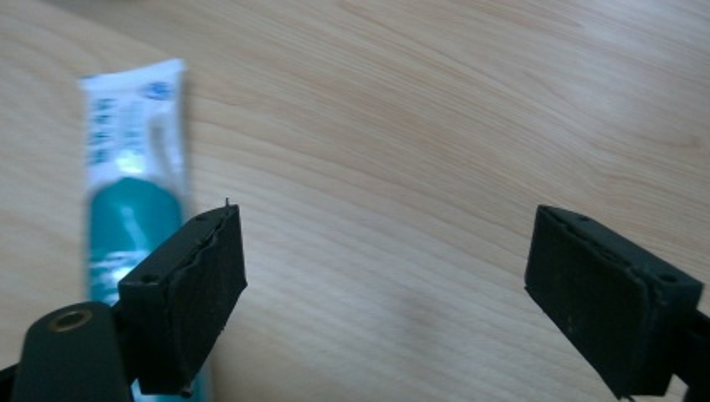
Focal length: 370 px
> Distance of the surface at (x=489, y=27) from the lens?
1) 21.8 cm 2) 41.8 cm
1
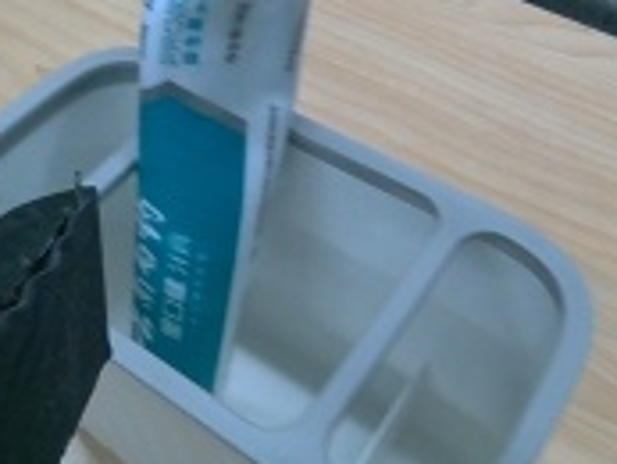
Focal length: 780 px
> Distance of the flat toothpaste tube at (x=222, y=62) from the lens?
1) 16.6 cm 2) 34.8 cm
1
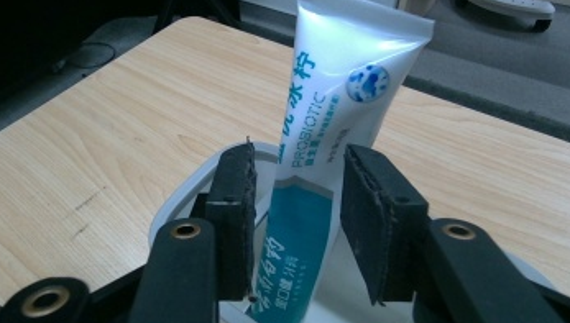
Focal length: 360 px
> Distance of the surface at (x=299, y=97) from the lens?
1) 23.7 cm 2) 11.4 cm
2
